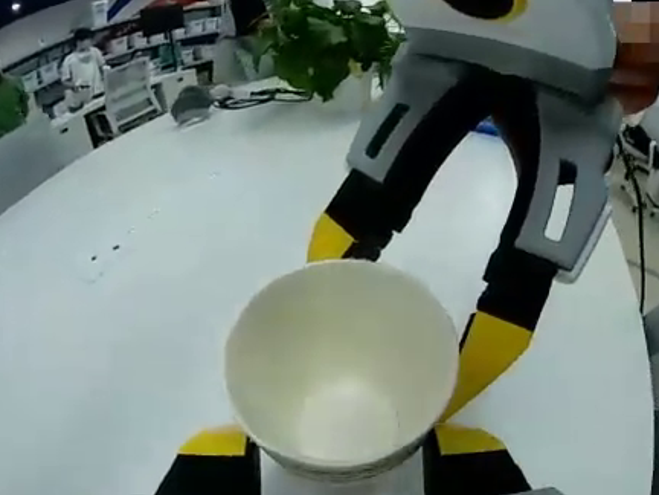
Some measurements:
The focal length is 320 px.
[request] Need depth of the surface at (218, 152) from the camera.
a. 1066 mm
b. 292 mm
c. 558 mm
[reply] c
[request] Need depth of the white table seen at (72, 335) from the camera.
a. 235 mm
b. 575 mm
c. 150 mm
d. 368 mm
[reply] a
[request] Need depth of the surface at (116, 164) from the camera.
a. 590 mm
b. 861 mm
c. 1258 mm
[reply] a
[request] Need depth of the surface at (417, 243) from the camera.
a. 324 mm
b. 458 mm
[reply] a
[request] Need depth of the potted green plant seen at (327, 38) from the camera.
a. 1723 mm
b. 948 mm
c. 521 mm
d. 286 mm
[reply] c
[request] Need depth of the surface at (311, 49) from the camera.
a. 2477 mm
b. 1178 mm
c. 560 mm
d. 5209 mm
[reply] c
